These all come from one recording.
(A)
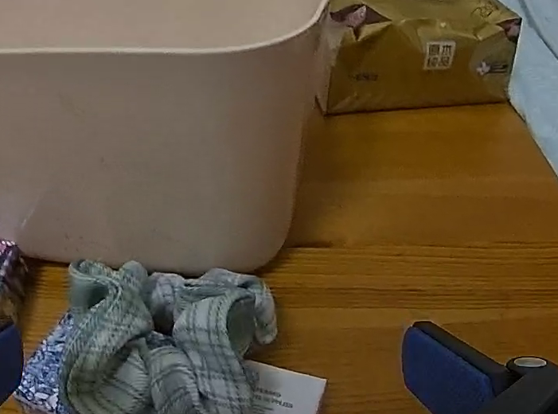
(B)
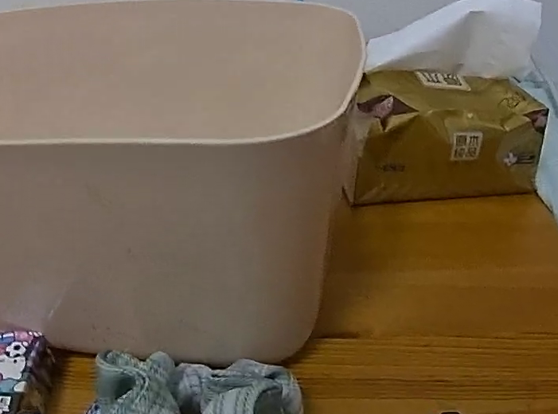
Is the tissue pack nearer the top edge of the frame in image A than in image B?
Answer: Yes
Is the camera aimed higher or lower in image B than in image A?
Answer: Higher
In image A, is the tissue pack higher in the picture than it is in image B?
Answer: Yes
